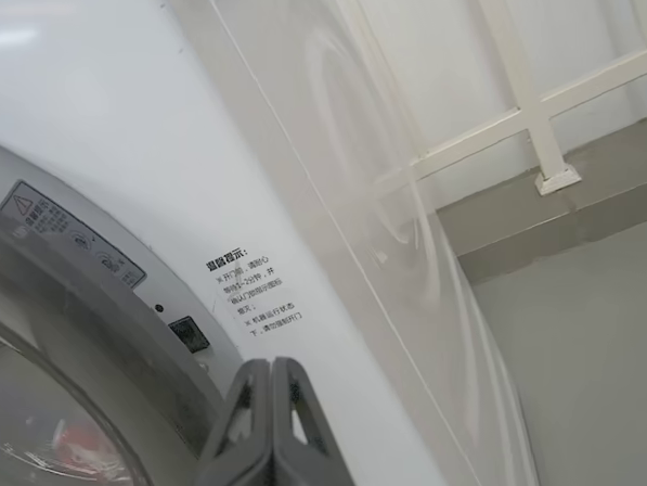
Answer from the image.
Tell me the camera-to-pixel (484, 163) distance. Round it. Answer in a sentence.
The range from the camera to pixel (484, 163) is 1.30 m.
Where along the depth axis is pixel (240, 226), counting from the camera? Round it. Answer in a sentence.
Looking through the camera, pixel (240, 226) is about 0.25 m away.
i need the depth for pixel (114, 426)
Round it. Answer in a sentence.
The depth of pixel (114, 426) is 0.23 m.
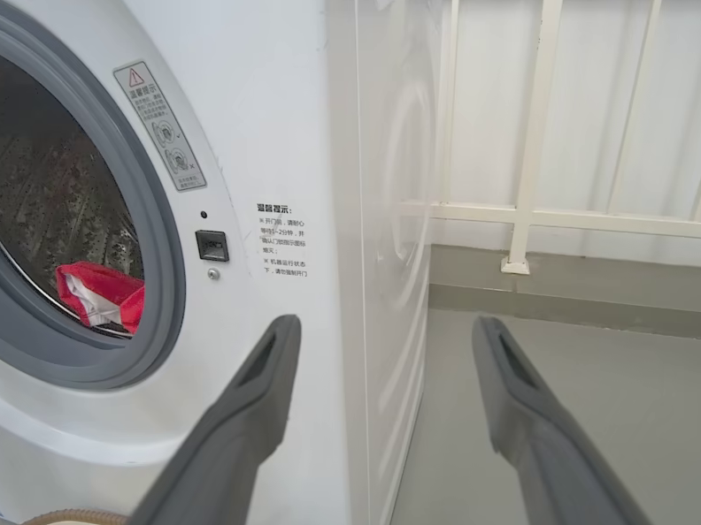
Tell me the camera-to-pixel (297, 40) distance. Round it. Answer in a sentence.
The range from the camera to pixel (297, 40) is 0.23 m.
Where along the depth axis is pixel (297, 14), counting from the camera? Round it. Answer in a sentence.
Looking through the camera, pixel (297, 14) is about 0.23 m away.
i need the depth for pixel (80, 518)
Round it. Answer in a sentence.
The depth of pixel (80, 518) is 0.48 m.
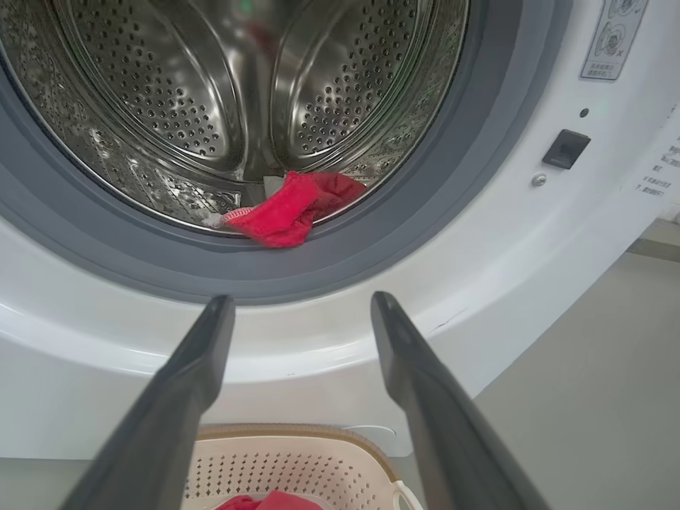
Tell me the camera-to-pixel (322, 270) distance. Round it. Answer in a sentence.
The range from the camera to pixel (322, 270) is 0.26 m.
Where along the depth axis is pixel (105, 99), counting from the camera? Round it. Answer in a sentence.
Looking through the camera, pixel (105, 99) is about 0.48 m away.
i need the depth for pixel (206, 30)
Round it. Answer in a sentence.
The depth of pixel (206, 30) is 0.45 m.
